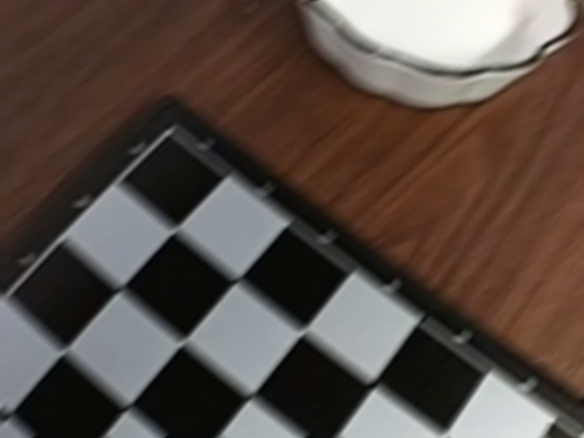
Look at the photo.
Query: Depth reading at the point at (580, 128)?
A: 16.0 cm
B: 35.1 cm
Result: B
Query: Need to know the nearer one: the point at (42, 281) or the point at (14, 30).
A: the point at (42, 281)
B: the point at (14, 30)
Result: A
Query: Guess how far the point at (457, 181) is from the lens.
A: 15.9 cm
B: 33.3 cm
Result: B
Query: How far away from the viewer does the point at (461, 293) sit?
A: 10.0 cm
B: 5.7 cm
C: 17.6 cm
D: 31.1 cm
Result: D
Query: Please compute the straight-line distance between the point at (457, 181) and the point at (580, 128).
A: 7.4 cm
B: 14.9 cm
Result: A
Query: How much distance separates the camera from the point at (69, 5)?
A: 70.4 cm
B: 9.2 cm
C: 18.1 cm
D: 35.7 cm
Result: D
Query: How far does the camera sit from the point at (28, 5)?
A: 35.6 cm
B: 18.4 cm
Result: A
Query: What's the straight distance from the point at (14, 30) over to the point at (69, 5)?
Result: 2.9 cm
